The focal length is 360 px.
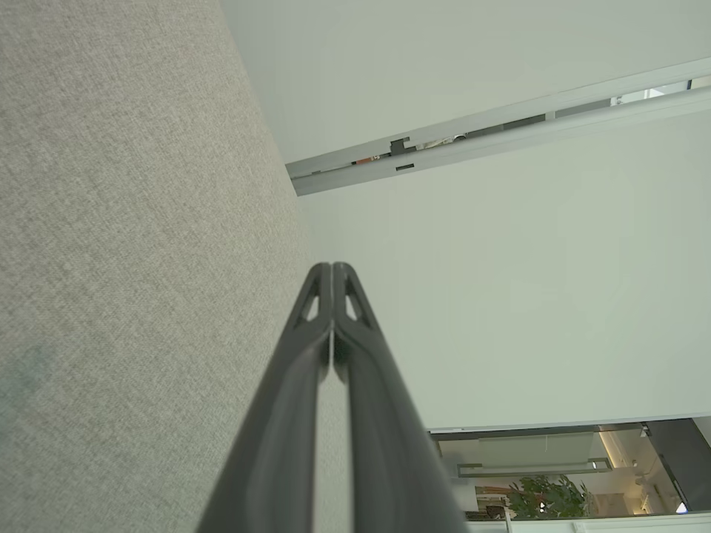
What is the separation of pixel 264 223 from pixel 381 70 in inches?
16.65

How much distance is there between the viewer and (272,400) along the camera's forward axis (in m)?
0.062

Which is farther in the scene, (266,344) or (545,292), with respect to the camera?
(545,292)

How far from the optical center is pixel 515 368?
101.2 centimetres

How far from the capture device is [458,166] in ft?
2.280

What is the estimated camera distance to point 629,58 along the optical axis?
22.76 inches

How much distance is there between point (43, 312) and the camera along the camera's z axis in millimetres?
125

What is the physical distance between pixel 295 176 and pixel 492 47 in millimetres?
400

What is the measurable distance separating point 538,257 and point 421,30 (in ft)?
1.689

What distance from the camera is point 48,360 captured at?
12.5cm

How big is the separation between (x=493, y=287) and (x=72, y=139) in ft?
2.778

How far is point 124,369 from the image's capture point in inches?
6.13

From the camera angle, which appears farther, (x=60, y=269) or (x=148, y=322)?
(x=148, y=322)

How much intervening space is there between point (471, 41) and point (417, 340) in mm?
678

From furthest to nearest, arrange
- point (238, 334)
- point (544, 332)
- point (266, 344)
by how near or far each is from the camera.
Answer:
point (544, 332), point (266, 344), point (238, 334)

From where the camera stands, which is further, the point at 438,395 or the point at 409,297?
the point at 438,395

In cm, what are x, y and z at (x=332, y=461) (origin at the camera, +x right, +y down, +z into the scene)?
(-2.3, 19.6, 36.7)

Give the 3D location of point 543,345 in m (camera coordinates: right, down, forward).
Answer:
(0.469, 0.197, 0.951)

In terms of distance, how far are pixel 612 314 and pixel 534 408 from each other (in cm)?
39.8

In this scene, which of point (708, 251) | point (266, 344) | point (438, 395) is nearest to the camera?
point (266, 344)

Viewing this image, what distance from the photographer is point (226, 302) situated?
0.234 meters

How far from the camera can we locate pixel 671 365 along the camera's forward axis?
93.6 cm

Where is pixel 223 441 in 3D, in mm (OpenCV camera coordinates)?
(-79, 105, 212)
